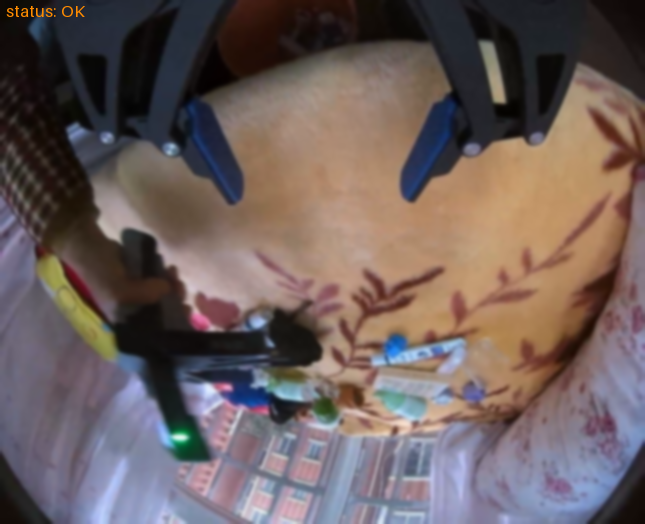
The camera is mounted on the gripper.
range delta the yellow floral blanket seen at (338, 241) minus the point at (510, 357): -35 millimetres
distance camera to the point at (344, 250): 201 millimetres
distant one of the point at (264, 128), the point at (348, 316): the point at (348, 316)
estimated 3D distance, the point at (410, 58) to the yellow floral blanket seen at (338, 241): 143 millimetres
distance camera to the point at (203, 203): 197 millimetres
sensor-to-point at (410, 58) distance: 97 millimetres
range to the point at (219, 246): 237 millimetres
